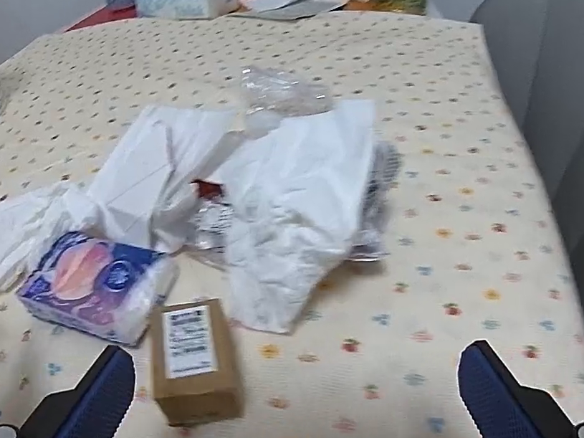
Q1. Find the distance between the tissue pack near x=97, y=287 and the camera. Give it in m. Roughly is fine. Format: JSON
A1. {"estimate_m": 0.20}

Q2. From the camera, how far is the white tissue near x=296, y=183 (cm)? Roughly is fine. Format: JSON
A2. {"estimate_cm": 20}

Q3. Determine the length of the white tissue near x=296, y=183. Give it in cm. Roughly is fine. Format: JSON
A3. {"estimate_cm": 11}

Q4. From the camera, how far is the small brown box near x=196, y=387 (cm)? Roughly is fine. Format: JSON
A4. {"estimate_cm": 15}

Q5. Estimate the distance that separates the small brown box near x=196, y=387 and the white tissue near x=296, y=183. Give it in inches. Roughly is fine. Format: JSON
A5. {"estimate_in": 4}

